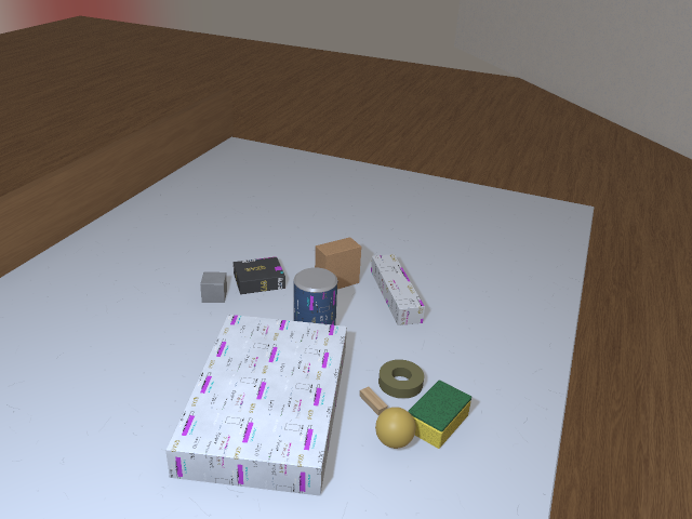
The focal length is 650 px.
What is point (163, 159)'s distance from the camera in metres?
1.65

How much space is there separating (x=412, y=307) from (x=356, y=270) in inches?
6.28

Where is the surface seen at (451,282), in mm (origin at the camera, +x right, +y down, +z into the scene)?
(212, 47, 1296)

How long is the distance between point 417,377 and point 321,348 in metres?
0.16

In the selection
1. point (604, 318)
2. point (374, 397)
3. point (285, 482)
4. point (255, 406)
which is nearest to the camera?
point (285, 482)

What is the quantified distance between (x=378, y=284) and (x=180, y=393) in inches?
17.66

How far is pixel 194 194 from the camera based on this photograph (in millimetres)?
1591

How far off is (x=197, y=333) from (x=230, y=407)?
0.26 m

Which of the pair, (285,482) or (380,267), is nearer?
(285,482)

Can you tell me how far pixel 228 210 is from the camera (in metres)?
1.52

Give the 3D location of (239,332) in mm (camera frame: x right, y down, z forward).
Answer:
(-172, 118, 1040)

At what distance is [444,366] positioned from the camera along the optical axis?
1074 mm

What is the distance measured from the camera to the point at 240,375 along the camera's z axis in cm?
95.2

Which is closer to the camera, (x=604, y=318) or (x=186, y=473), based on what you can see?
(x=186, y=473)

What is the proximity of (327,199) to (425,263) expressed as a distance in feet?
1.18

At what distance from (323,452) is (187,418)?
193 millimetres

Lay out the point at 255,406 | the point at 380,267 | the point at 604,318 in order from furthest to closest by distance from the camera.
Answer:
the point at 604,318 → the point at 380,267 → the point at 255,406

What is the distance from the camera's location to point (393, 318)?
1183mm

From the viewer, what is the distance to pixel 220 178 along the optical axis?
65.95 inches

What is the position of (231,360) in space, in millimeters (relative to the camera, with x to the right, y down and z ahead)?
(-173, 154, 980)

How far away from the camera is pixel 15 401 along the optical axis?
0.96 metres

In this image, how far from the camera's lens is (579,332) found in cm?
223.3
